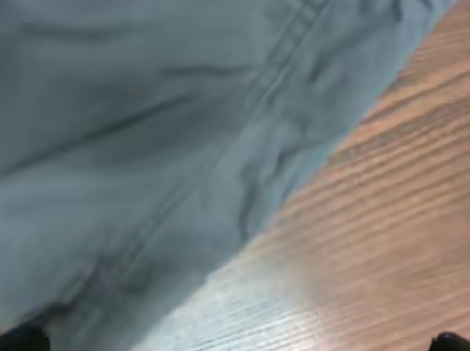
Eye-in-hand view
the hem at 194,235 sideways distance from gripper (cm; positive means right) ... -2.5
viewer distance to the hem at 194,235 (cm) ... 21.9
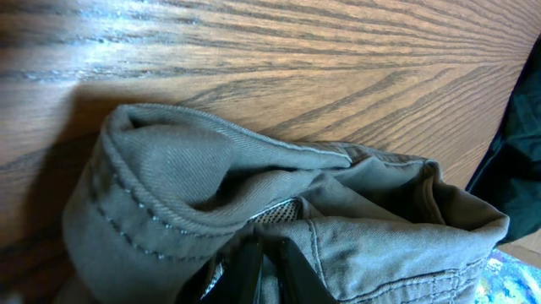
the grey shorts at 169,176 sideways distance from gripper (cm; count right as positive) ... -2.1
viewer distance to the grey shorts at 169,176 (cm) ... 5.9
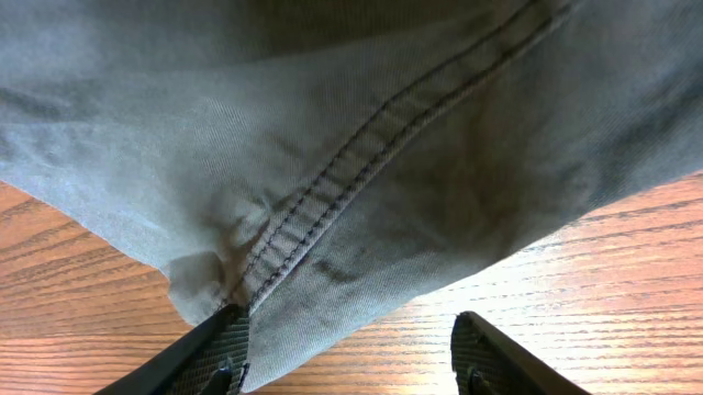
the grey shorts at 363,143 sideways distance from gripper (cm; count right as positive) ... +0.3
viewer distance to the grey shorts at 363,143 (cm) ... 9.3
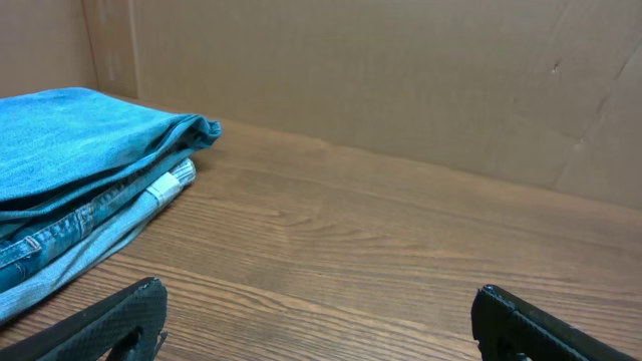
the light-blue garment at 81,159 sideways distance from gripper (cm; use signs: + is right) ... -20.6
viewer distance to the light-blue garment at 81,159 (cm) ... 27.6
